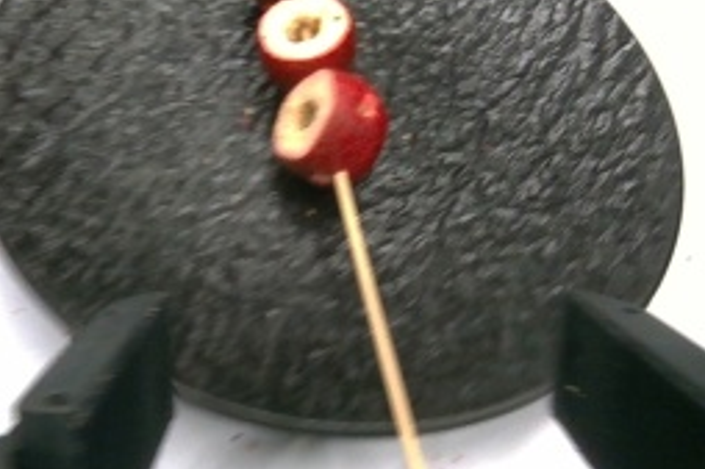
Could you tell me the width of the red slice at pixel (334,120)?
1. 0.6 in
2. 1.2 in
2

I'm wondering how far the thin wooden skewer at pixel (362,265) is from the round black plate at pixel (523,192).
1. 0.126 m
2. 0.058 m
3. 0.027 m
2

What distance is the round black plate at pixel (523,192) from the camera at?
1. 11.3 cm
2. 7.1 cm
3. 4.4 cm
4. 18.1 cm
4

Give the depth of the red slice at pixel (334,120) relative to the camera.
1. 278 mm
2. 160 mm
2

